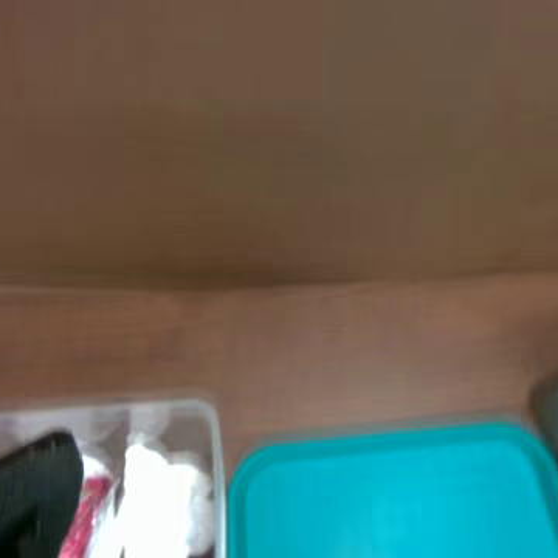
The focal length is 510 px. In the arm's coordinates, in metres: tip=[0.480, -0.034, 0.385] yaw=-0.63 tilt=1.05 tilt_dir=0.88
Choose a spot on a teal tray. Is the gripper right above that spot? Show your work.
Teal tray: at (427, 493)
Going straight down, the gripper lands: below the picture
Error right in the picture ≈ 0.136 m
Error up in the picture ≈ 0.073 m
Picture right, in the arm's axes = (cos(yaw), sin(yaw)) = (cos(-0.63), sin(-0.63)) = (0.808, -0.589)
Picture up, in the arm's axes = (-sin(yaw), cos(yaw)) = (0.589, 0.808)
Move = error right * picture right + error up * picture up = 0.136 * (0.808, -0.589) + 0.073 * (0.589, 0.808) = (0.153, -0.021) m
New position = tip + move = (0.480, -0.034) + (0.153, -0.021) = (0.633, -0.055) m
Distance to move = sqrt(0.153^2 + (-0.021)^2) = 0.154 m
Lined up (within 0.02 m)? 0.154 >= 0.02, so no
